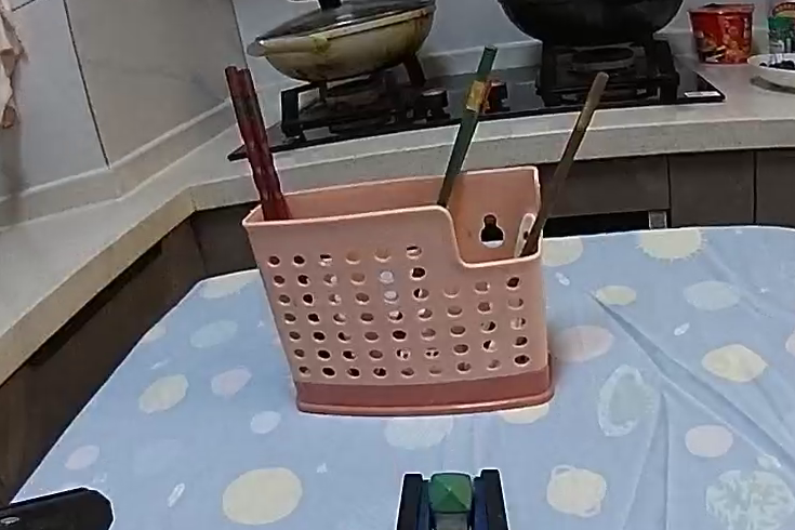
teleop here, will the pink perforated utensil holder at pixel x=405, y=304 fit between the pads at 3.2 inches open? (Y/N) N
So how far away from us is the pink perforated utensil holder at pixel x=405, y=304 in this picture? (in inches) I'd estimate 16.4 inches.
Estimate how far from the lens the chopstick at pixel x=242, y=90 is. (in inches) Estimated at 16.8 inches.
